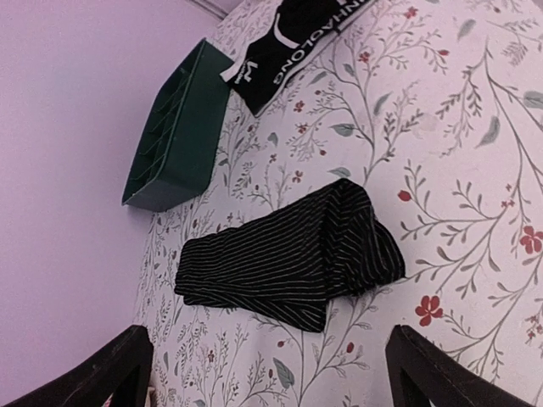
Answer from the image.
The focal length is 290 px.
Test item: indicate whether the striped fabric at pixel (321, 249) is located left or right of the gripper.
My answer: right.
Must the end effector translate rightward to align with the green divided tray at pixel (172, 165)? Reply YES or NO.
NO.
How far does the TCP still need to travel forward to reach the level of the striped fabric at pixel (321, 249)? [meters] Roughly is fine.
Something like 0.11 m.
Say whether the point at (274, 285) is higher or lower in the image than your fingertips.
In the image, the point at (274, 285) appears higher than the fingertips.
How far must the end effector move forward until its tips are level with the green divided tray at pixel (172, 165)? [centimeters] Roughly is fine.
The green divided tray at pixel (172, 165) is 31 cm ahead.
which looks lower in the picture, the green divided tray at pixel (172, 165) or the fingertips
The fingertips are lower in the picture.
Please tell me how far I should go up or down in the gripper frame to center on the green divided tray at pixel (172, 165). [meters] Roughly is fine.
The up/down move of the end effector in its own frame that lines it up with the green divided tray at pixel (172, 165) is 0.04 m down.
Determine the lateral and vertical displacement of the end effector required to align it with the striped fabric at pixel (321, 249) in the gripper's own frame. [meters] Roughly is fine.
The sideways and vertical offset from the gripper's axis to the striped fabric at pixel (321, 249) is 0.04 m right and 0.04 m down.
